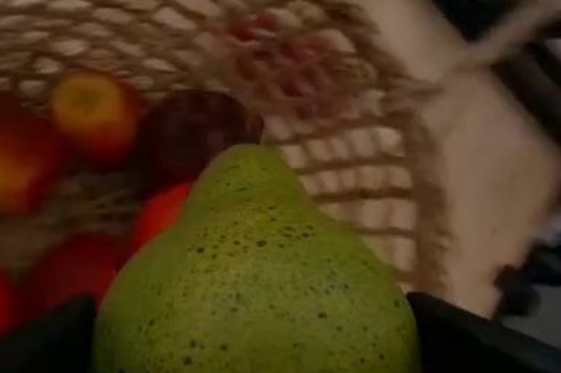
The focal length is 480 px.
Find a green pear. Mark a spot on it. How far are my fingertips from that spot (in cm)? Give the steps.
Where the fingertips would meet: at (256, 320), depth ≈ 11.0 cm
Green pear: at (252, 328), depth ≈ 8.0 cm
Ahead = object depth - fingertip depth = 8.0 - 11.0 = -3.0 cm
Right of the fingertips ≈ -0.3 cm
Down from the fingertips ≈ -0.4 cm
Straight-line distance = sqrt(ahead^2 + right^2 + down^2) = sqrt((-3.0)^2 + (-0.3)^2 + (-0.4)^2) = 3.0 cm
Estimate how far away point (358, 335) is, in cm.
8.2
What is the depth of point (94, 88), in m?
0.313
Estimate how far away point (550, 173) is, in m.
0.546
